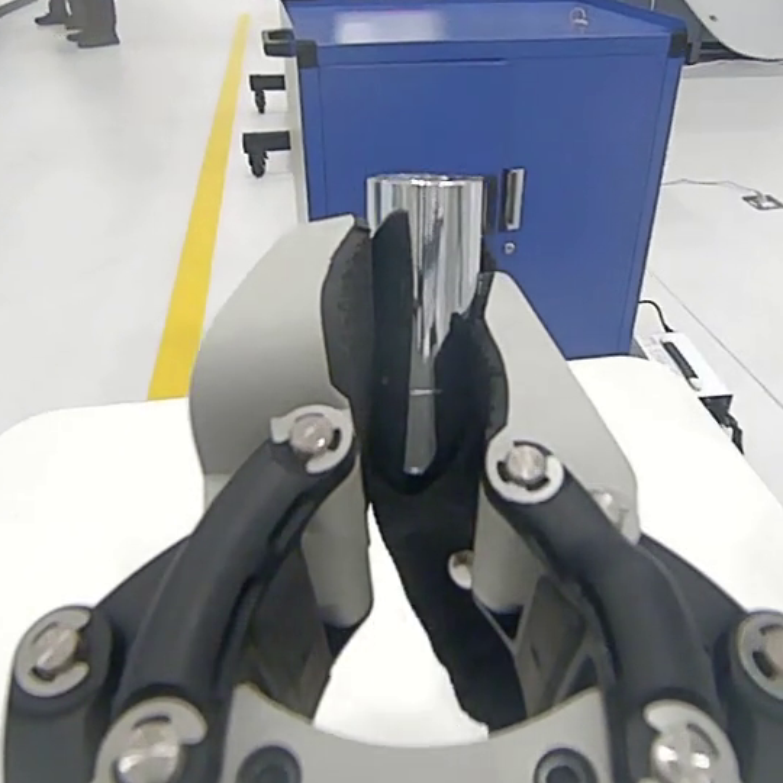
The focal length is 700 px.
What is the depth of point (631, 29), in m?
1.124
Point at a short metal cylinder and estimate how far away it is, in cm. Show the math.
Location: (444, 209)
Endpoints: (425, 174), (425, 470)
Size in the image = 470 − 174 = 296 px
Actual size ≈ 4.8 cm
Distance = focal length × actual size ÷ size in the image = 700 × 4.8 ÷ 296 = 11.4 cm
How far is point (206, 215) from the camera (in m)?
2.394
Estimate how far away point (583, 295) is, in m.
1.314
